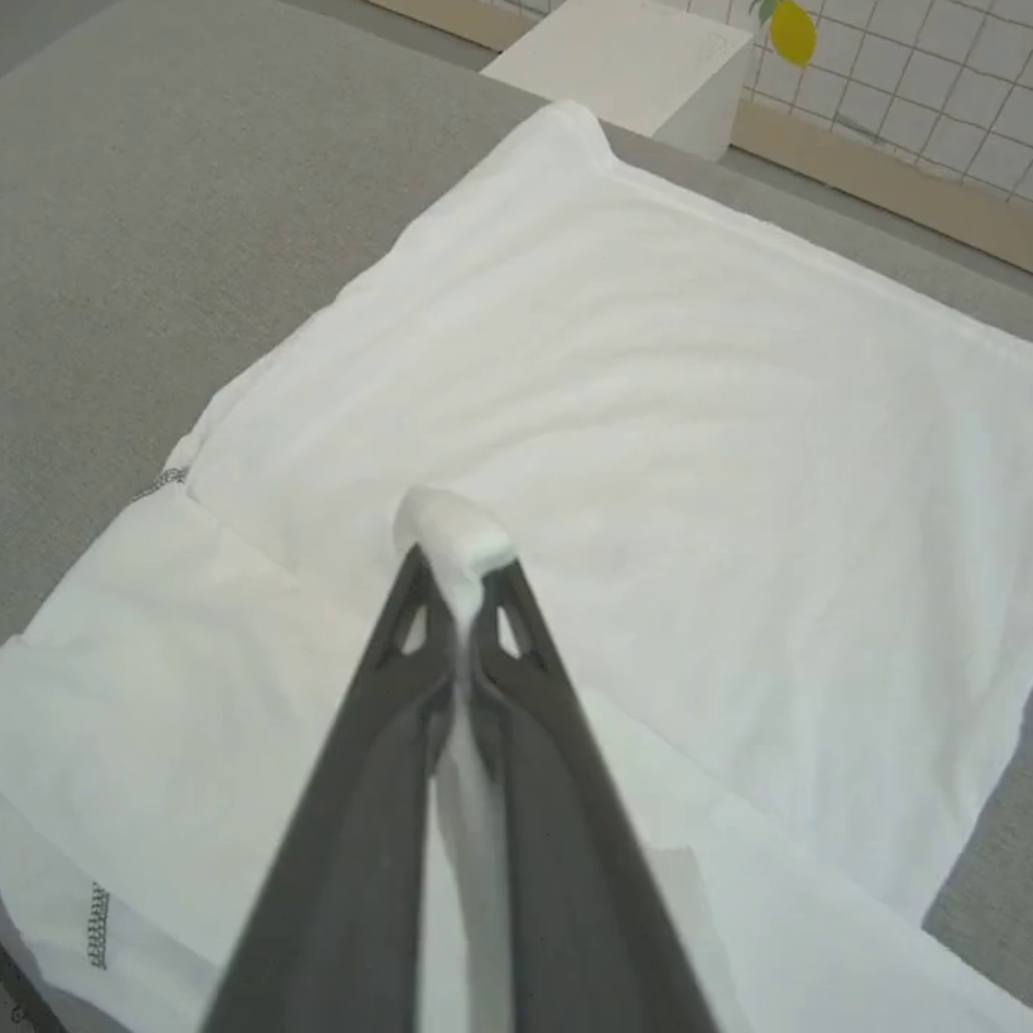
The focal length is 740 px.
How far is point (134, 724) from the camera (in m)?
0.299
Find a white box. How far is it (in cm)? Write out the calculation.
Pixel: (630, 56)
Endpoints: (536, 26), (737, 99)
Apparent span = sqrt((737 - 536)**2 + (99 - 26)**2) = 214 px
Actual span ~ 24.9 cm
Depth = focal length * actual span / apparent span = 740 * 24.9 / 214 = 86.1 cm
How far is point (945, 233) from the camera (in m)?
0.823
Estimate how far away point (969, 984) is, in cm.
22.2
